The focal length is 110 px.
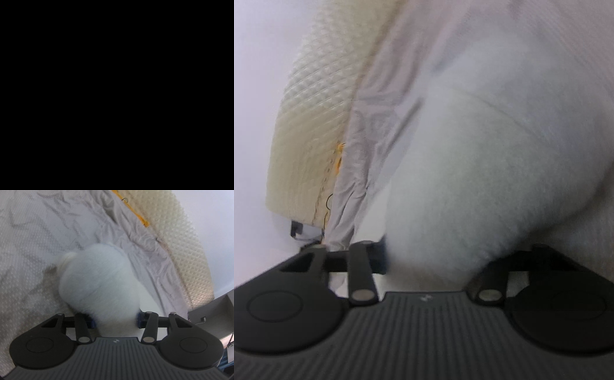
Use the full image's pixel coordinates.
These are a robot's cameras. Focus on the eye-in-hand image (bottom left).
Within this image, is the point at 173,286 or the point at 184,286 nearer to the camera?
the point at 173,286

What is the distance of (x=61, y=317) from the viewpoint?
8.7 centimetres

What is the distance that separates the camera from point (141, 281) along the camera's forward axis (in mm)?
450

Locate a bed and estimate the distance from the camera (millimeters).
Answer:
[36,248], 144 millimeters

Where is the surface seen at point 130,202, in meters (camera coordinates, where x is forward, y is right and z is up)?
(0.760, 0.112, 0.686)

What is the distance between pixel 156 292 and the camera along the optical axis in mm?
551

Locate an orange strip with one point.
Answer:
(140, 218)

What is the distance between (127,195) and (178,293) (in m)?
0.933

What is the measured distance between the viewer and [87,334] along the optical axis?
6.6 centimetres

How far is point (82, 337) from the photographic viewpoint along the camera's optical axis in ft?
0.202

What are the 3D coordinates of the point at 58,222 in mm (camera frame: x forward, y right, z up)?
(199, -137, 137)

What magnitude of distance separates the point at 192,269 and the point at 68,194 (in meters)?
1.169

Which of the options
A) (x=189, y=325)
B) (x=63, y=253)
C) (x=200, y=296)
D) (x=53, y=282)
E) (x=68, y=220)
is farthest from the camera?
(x=200, y=296)

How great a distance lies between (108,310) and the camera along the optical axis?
105mm

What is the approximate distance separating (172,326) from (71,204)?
396 mm

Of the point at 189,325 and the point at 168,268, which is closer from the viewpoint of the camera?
the point at 189,325

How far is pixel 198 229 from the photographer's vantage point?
0.779m

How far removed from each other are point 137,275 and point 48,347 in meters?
0.429

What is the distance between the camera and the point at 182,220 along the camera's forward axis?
728mm
